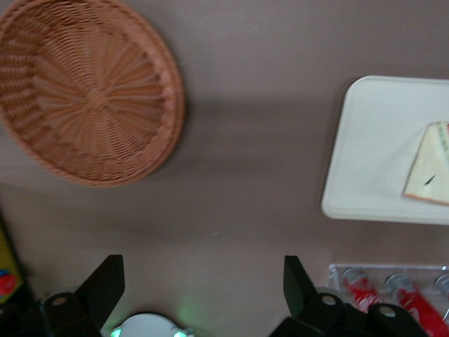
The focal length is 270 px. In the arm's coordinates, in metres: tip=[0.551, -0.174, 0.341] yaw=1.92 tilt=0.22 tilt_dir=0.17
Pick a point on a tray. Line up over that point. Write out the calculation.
Tray: at (372, 155)
Going straight down, the gripper lands at: (225, 130)
Offset right in the picture ≈ 0.264 m
Offset up in the picture ≈ -0.047 m
Picture right, in the arm's axes = (cos(yaw), sin(yaw)) = (cos(1.92), sin(1.92)) = (-0.342, 0.940)
Picture up, in the arm's axes = (-sin(yaw), cos(yaw)) = (-0.940, -0.342)
Move = offset right · picture right + offset up · picture up = 0.264 · (-0.342, 0.940) + (-0.047) · (-0.940, -0.342) = (-0.046, 0.264) m
Target = tip + move = (0.551, -0.174) + (-0.046, 0.264) = (0.505, 0.090) m
Distance to move = √((-0.046)² + 0.264²) = 0.268 m
Already lined up (within 0.02 m)? 0.268 ≥ 0.02, so no
